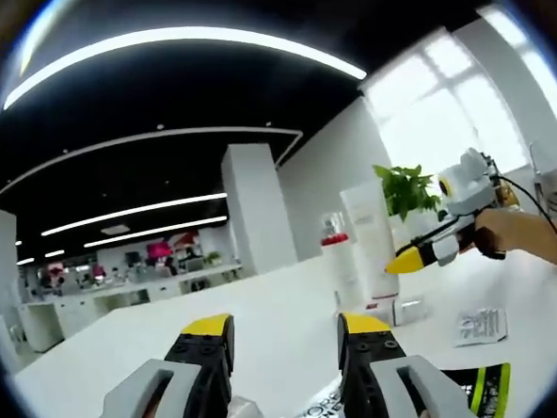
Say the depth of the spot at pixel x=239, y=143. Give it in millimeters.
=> I'd estimate 3166 mm.
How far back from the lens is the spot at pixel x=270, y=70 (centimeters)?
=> About 189 cm from the camera.
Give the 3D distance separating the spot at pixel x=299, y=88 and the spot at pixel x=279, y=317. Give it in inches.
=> About 103 in, straight-line.
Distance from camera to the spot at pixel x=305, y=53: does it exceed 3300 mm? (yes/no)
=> no
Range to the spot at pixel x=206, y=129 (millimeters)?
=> Roughly 2450 mm.
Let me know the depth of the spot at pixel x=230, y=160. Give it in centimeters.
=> Maybe 298 cm.
